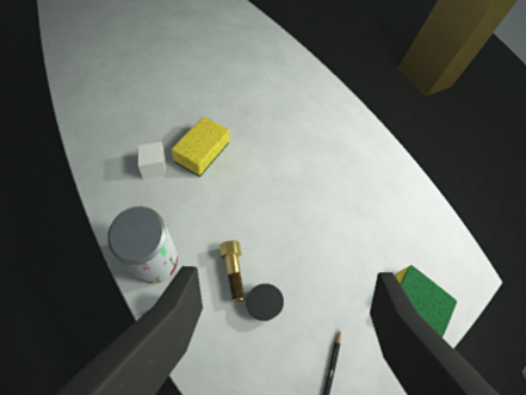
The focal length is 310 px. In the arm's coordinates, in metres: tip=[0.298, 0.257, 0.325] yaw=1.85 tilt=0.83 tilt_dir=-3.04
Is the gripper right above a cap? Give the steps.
Cap: pixel (265, 302)
Going straight down, the gripper lands at: (243, 332)
Error right in the image ≈ 0.026 m
Error up in the image ≈ 0.041 m
Image right, in the arm's axes = (cos(yaw), sin(yaw)) = (cos(1.85), sin(1.85)) = (-0.276, 0.961)
Image up, in the arm's axes = (-sin(yaw), cos(yaw)) = (-0.961, -0.276)
Move = error right × image right + error up × image up = 0.026 × (-0.276, 0.961) + 0.041 × (-0.961, -0.276) = (-0.047, 0.014) m
Goal = tip + move = (0.298, 0.257) + (-0.047, 0.014) = (0.251, 0.271) m
Distance to move = √((-0.047)² + 0.014²) = 0.049 m
Lined up (within 0.02 m)? 0.049 ≥ 0.02, so no
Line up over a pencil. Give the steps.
Pencil: pixel (330, 374)
Going straight down, the gripper lands at: (243, 332)
Error right in the image ≈ 0.126 m
Error up in the image ≈ -0.058 m
Image right, in the arm's axes = (cos(yaw), sin(yaw)) = (cos(1.85), sin(1.85)) = (-0.276, 0.961)
Image up, in the arm's axes = (-sin(yaw), cos(yaw)) = (-0.961, -0.276)
Move = error right × image right + error up × image up = 0.126 × (-0.276, 0.961) + (-0.058) × (-0.961, -0.276) = (0.021, 0.137) m
Goal = tip + move = (0.298, 0.257) + (0.021, 0.137) = (0.319, 0.394) m
Distance to move = √(0.021² + 0.137²) = 0.139 m
Lined up to begin with (within 0.02 m)? 0.139 ≥ 0.02, so no
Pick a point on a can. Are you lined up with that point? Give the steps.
Can: pixel (143, 244)
Going straight down, the gripper lands at: (243, 332)
Error right in the image ≈ -0.128 m
Error up in the image ≈ 0.082 m
Image right, in the arm's axes = (cos(yaw), sin(yaw)) = (cos(1.85), sin(1.85)) = (-0.276, 0.961)
Image up, in the arm's axes = (-sin(yaw), cos(yaw)) = (-0.961, -0.276)
Move = error right × image right + error up × image up = -0.128 × (-0.276, 0.961) + 0.082 × (-0.961, -0.276) = (-0.043, -0.146) m
Goal = tip + move = (0.298, 0.257) + (-0.043, -0.146) = (0.255, 0.111) m
Distance to move = √((-0.043)² + (-0.146)²) = 0.152 m
Lined up (within 0.02 m)? 0.152 ≥ 0.02, so no
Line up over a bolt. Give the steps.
Bolt: pixel (233, 267)
Going straight down, the gripper lands at: (243, 332)
Error right in the image ≈ -0.022 m
Error up in the image ≈ 0.087 m
Image right, in the arm's axes = (cos(yaw), sin(yaw)) = (cos(1.85), sin(1.85)) = (-0.276, 0.961)
Image up, in the arm's axes = (-sin(yaw), cos(yaw)) = (-0.961, -0.276)
Move = error right × image right + error up × image up = -0.022 × (-0.276, 0.961) + 0.087 × (-0.961, -0.276) = (-0.078, -0.045) m
Goal = tip + move = (0.298, 0.257) + (-0.078, -0.045) = (0.220, 0.212) m
Distance to move = √((-0.078)² + (-0.045)²) = 0.090 m
Lined up to begin with (within 0.02 m)? 0.090 ≥ 0.02, so no
